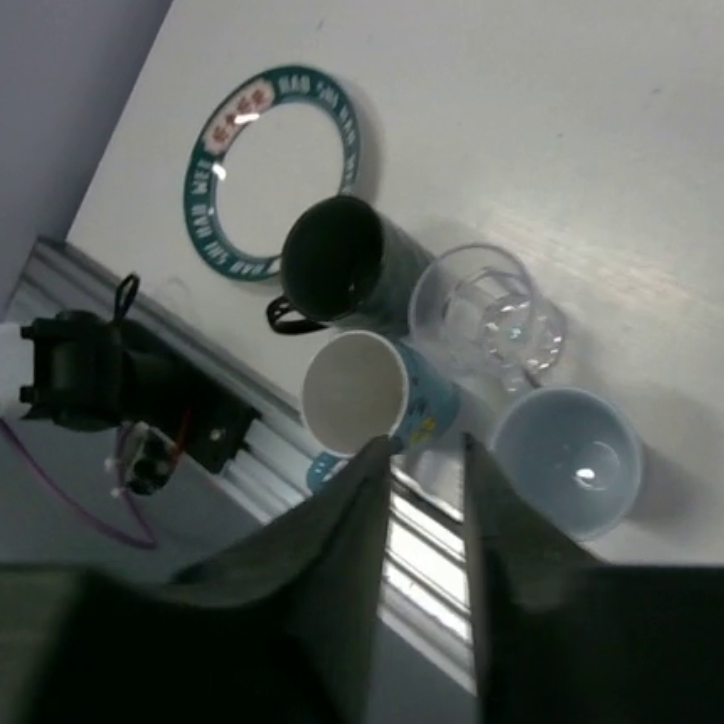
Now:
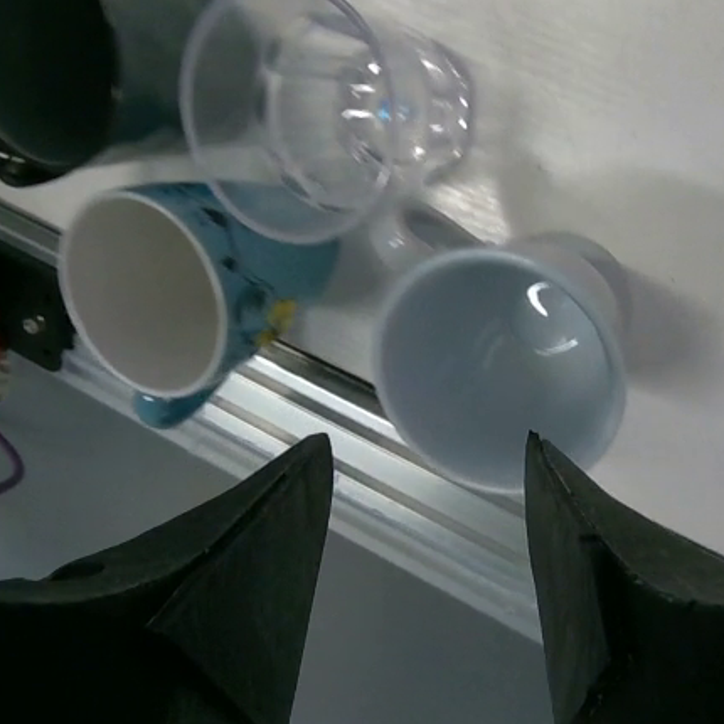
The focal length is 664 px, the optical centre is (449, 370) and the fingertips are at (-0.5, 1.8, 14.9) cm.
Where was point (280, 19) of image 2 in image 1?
[470, 269]
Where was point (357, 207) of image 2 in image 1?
[484, 373]
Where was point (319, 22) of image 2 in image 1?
[491, 276]
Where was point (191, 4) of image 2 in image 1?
[417, 256]
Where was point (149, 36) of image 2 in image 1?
[398, 264]
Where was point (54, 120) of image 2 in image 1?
[317, 297]
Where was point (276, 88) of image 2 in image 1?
[454, 305]
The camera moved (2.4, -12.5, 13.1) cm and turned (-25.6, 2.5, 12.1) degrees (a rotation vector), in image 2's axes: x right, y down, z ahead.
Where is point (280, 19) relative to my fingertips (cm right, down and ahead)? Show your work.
Match in image 1: (470, 269)
Lens distortion: small
Without the rotation = (470, 269) rotated by (25.6, -2.5, -12.1) degrees = (380, -79)
Disparity in x = 380 − 280 = 100 px
Pixels from centre = 380 − 449 = -69 px
Depth = (focal length × move right − pixels from centre × move ahead) / disparity = (664 × 2.4 − (-69) × 13.1) / 100 = (1593.6 − (-903.9)) / 100 = 2497.5 / 100 = 25.0 cm
Right of the camera ≈ -6.4 cm
Down from the camera ≈ -13.4 cm
Offset = (right, down, depth) − fingertips = (-6.4, -13.4, 25.0) − (-0.5, 1.8, 14.9) = (-5.9, -15.2, 10.1) cm
Would the fingertips close on that exact spot? no
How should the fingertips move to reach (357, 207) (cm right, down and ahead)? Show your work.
Match in image 1: (484, 373)
Lens distortion: small
Without the rotation = (484, 373) rotated by (25.6, -2.5, -12.1) degrees = (423, 53)
Disparity in y = 53 − 207 = -154 px
Pixels from centre = 53 − 370 = -317 px
Depth = (focal length × move down − pixels from centre × move ahead) / disparity = (664 × (-12.5) − (-317) × 13.1) / (-154) = (-8300 − (-4152.7)) / (-154) = -4147.3 / (-154) = 26.9 cm
Right of the camera = (x − centre x) × depth / focal length = (357 − 449) × 26.9 / 664 = -3.7 cm
Down from the camera = (y − centre y) × depth / focal length = (207 − 370) × 26.9 / 664 = -6.6 cm
Offset = (right, down, depth) − fingertips = (-3.7, -6.6, 26.9) − (-0.5, 1.8, 14.9) = (-3.2, -8.4, 12.0) cm
Would the fingertips close on that exact spot? no
